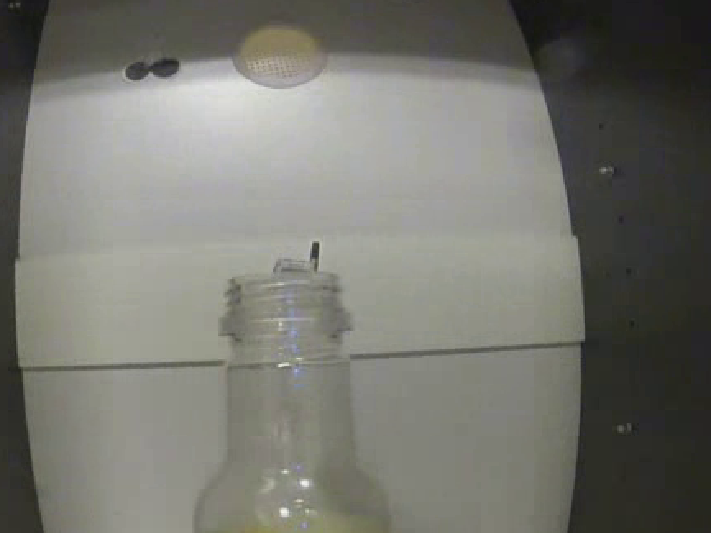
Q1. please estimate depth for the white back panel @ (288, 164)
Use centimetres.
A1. roughly 29.0 centimeters

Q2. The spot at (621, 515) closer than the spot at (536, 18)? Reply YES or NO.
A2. YES

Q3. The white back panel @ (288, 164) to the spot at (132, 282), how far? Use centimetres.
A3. roughly 11.4 centimeters

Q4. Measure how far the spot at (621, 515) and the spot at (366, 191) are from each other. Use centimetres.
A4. roughly 24.8 centimeters

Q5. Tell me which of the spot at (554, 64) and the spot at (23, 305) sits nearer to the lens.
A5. the spot at (23, 305)

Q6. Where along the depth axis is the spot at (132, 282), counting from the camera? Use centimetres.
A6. roughly 26.2 centimeters

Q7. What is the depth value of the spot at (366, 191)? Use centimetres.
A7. roughly 29.3 centimeters

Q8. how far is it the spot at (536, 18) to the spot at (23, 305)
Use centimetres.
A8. roughly 39.2 centimeters

